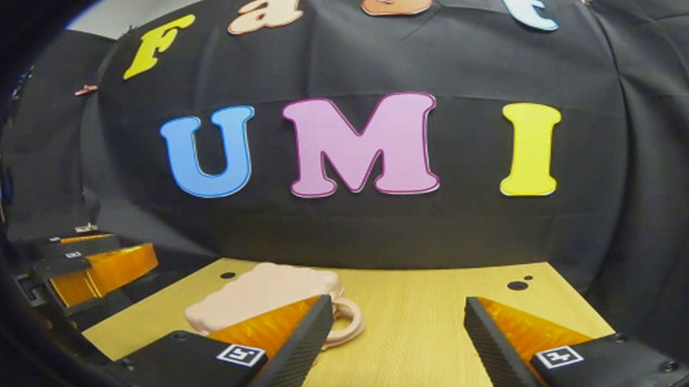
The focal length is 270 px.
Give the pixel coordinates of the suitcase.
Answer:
(255,296)

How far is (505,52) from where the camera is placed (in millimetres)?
450

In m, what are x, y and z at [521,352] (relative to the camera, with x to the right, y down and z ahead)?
(0.063, 0.068, 0.062)

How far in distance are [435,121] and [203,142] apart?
64.1 centimetres

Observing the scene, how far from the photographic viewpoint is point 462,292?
55.6 centimetres

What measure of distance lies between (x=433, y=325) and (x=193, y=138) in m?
0.852

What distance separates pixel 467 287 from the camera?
0.575 meters

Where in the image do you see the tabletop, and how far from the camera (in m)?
(411, 365), 0.347 m

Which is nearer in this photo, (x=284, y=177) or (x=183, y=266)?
(x=284, y=177)

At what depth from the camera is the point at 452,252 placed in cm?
65.6

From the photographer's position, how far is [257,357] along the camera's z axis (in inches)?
2.72

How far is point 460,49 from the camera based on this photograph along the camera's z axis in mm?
478

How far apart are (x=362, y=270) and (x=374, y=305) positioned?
0.598ft

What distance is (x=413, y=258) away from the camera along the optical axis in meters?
0.688

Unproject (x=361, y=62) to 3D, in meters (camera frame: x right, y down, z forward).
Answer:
(0.022, -0.346, 0.537)

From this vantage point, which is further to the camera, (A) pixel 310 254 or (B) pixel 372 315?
(A) pixel 310 254

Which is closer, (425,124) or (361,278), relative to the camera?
(425,124)

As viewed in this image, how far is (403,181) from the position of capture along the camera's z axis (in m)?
0.613

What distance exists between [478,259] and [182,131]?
39.48 inches
